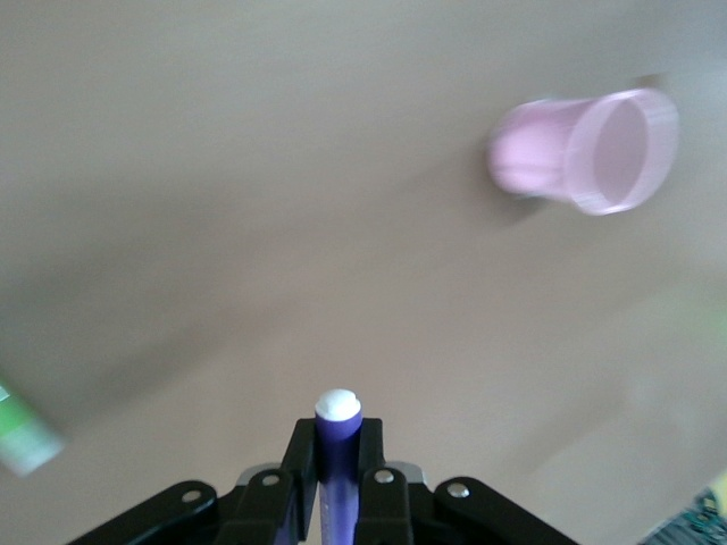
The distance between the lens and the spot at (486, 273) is 43.8 centimetres.
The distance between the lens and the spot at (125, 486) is 37.0 centimetres.
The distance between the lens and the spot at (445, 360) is 45.4 centimetres.
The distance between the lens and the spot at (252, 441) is 40.2 centimetres.
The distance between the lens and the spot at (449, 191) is 39.3 centimetres.
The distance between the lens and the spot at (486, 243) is 42.6 centimetres.
